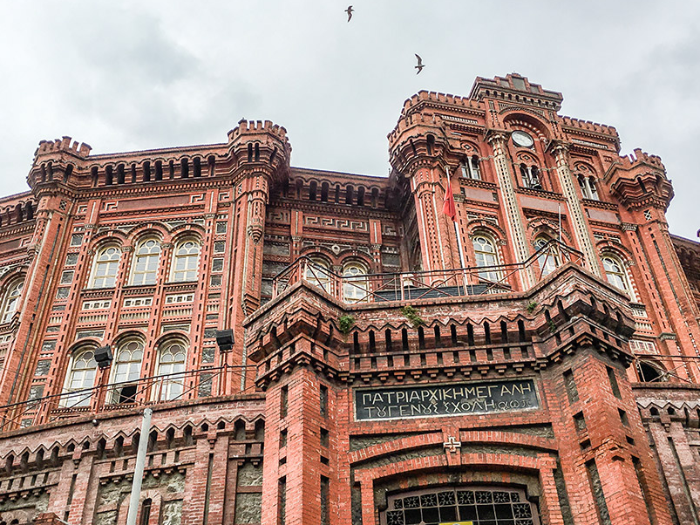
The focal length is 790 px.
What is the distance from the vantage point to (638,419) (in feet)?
49.5

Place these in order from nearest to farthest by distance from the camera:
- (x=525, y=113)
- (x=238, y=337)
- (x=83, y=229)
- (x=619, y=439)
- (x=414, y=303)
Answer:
(x=619, y=439) → (x=414, y=303) → (x=238, y=337) → (x=83, y=229) → (x=525, y=113)

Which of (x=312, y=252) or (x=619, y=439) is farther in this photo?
(x=312, y=252)

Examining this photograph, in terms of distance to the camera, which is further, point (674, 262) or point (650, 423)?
point (674, 262)

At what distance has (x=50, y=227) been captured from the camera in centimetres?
2800

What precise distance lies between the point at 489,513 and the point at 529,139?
873 inches

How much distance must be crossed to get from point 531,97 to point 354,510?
1000 inches

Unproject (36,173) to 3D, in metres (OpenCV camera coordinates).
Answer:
(-11.78, -3.35, 29.51)

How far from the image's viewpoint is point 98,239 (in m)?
28.3

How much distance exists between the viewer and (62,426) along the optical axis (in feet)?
61.8

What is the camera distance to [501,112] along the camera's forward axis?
33578 mm

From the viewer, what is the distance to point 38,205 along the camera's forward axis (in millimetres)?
29084

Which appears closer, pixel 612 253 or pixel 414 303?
pixel 414 303

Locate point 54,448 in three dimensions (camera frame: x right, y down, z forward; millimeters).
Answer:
(-6925, 4361, 18410)

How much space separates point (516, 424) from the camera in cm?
1484

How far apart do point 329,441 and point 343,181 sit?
17.3 metres

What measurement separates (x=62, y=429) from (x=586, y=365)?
1215cm

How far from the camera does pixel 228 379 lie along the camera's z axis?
22.8 metres

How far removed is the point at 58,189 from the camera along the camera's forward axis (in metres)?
29.0

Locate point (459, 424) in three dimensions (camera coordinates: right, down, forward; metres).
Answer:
(2.07, 3.04, 14.89)

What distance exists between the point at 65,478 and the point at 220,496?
158 inches

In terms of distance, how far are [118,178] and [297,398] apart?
1761cm

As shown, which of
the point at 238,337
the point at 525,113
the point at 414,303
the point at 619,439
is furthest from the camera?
the point at 525,113
